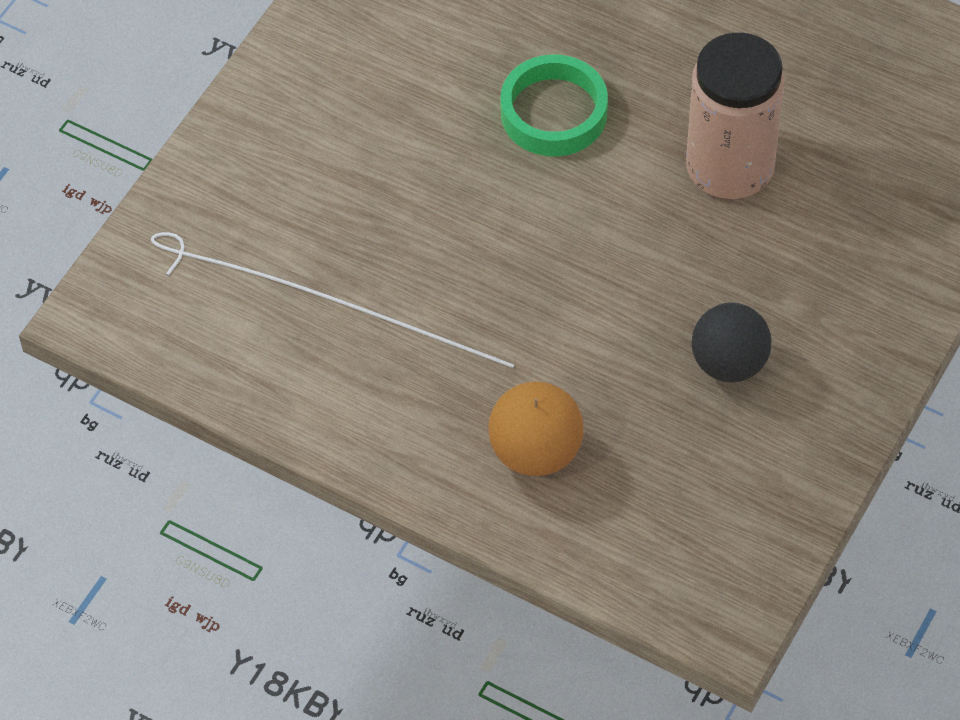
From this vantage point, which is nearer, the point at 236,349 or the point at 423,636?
the point at 236,349

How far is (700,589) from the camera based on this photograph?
2.416m

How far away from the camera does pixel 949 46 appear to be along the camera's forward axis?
270.3cm

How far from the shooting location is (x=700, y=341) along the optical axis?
248.2cm

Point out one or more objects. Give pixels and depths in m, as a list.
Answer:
- ball [731,342]: 2.467 m
- jar [734,115]: 2.509 m

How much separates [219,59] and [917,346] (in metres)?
1.291

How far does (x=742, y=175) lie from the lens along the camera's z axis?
258.2 centimetres

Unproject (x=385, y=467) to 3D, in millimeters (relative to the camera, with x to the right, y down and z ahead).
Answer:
(-78, 89, 2481)

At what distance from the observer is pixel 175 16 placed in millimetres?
3610

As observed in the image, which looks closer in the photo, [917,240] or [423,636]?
[917,240]

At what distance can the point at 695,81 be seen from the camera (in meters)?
2.525

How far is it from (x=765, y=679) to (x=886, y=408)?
10.67 inches

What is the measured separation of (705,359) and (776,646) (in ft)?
0.826

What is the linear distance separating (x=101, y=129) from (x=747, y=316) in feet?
4.139

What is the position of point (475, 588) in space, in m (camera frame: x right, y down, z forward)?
(-0.005, 0.244, 3.195)

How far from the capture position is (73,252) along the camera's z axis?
343.1 cm

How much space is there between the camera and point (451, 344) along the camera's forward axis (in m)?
2.541

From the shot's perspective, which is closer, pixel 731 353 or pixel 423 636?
pixel 731 353
